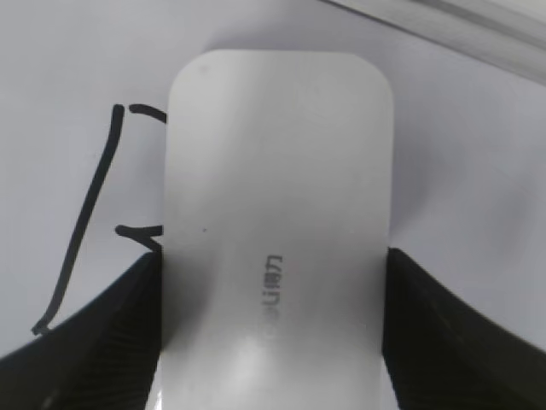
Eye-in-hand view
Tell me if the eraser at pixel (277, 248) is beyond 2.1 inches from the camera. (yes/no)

Yes

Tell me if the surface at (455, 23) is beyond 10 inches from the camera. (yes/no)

No

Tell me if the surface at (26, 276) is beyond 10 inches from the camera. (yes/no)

No

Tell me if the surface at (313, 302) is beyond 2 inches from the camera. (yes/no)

Yes

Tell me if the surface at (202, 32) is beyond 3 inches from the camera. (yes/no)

Yes

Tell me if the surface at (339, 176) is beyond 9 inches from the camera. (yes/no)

No

